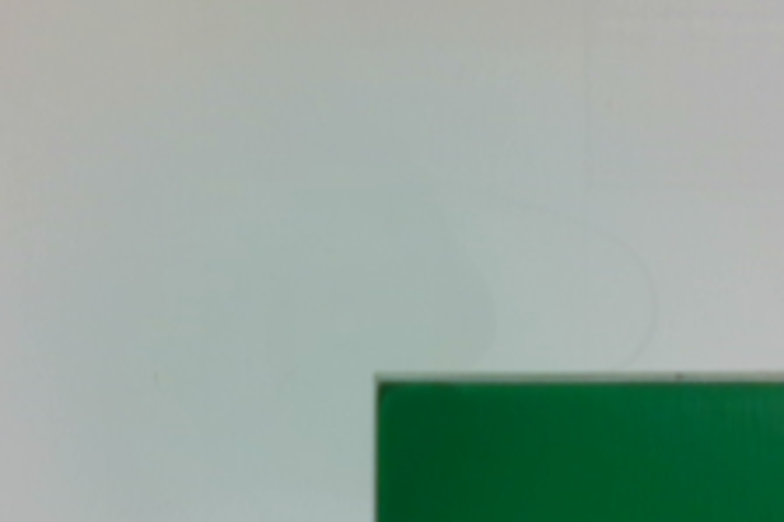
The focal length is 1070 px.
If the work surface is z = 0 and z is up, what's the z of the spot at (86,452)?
It's 0 cm up.

